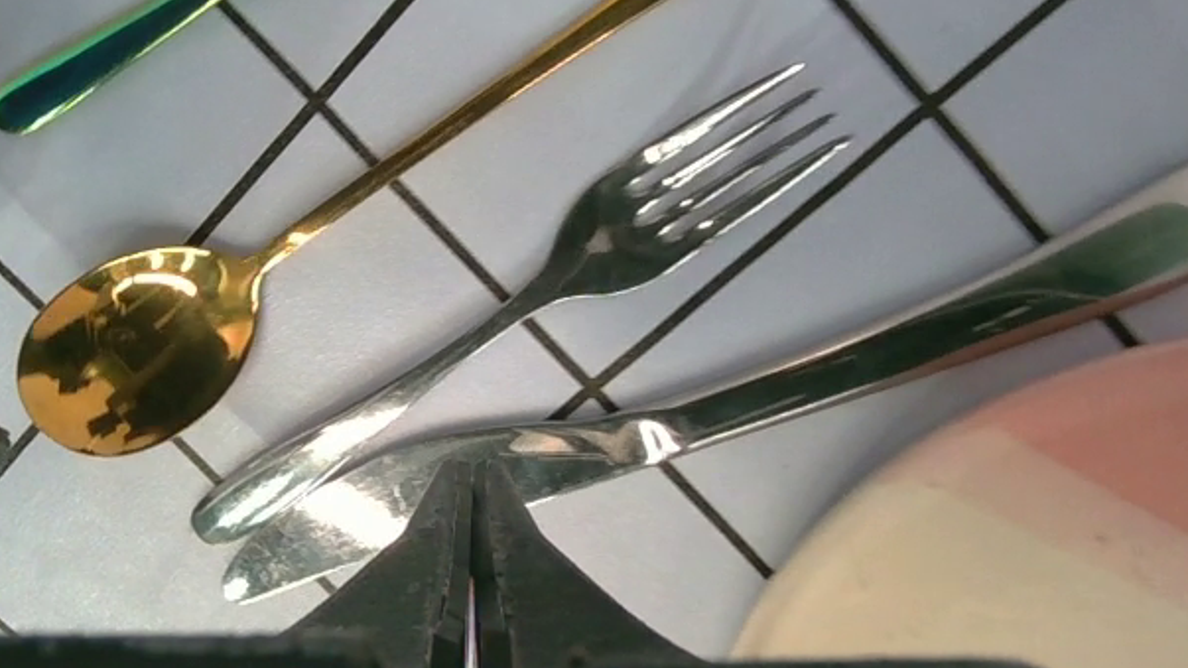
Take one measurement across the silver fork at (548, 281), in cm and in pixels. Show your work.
Actual size ≈ 15.1 cm
Opposite edges: (194, 521), (749, 146)
Size in the image = √((749 - 194)² + (521 - 146)²) = 670 px
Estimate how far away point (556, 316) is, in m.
0.177
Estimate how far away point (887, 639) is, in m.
0.178
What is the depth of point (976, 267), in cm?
16.0
